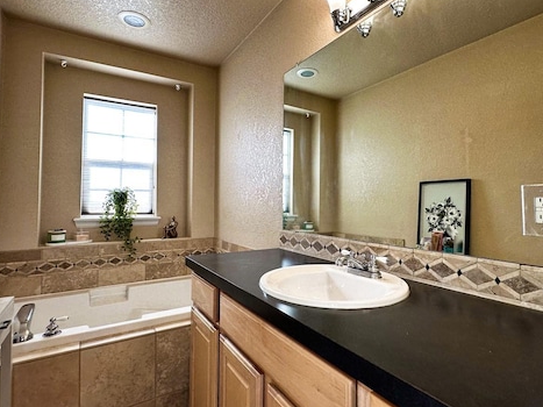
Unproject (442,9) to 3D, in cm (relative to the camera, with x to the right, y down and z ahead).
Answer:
(62, -70, 107)

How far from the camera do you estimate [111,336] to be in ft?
5.59

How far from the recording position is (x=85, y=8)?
2.10 m

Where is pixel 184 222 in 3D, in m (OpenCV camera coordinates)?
(-0.86, 0.18, 3.10)

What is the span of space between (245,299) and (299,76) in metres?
1.32

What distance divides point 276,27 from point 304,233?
139 cm

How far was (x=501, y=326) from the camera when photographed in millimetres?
741

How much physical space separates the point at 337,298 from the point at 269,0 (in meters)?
1.86

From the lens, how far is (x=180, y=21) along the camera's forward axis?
2223mm

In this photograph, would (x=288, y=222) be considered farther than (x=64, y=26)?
No

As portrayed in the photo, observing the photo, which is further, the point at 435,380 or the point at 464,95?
the point at 464,95

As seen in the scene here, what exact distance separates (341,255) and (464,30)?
0.94m

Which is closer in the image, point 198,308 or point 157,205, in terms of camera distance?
point 198,308

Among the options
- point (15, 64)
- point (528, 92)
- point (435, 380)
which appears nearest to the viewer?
point (435, 380)

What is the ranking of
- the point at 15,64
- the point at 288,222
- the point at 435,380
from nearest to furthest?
1. the point at 435,380
2. the point at 288,222
3. the point at 15,64

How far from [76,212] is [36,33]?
1.38 metres

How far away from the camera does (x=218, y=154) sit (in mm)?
3009

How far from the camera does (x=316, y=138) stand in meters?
1.71

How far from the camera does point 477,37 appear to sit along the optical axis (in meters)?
0.98

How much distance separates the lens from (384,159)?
4.33 feet

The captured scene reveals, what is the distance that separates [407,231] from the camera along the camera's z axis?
1214mm

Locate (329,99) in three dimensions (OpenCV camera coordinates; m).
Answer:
(0.31, -0.56, 1.62)

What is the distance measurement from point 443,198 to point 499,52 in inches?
19.3
